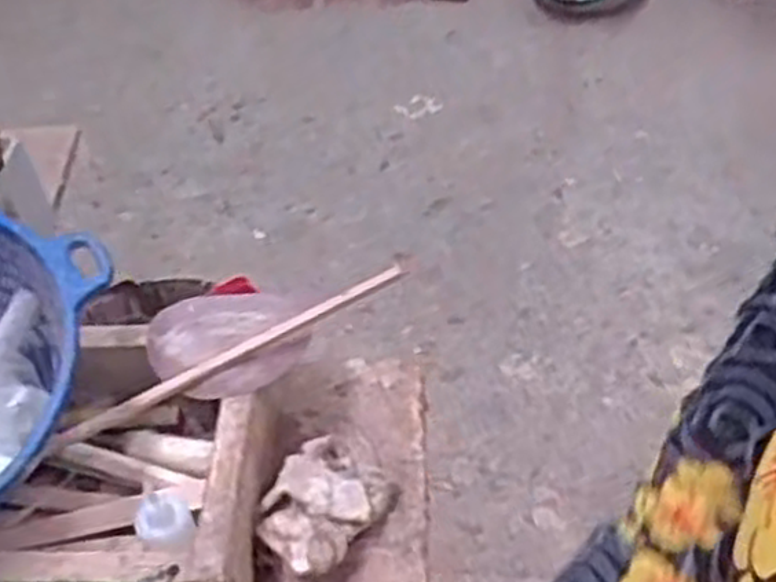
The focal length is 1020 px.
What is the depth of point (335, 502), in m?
0.664
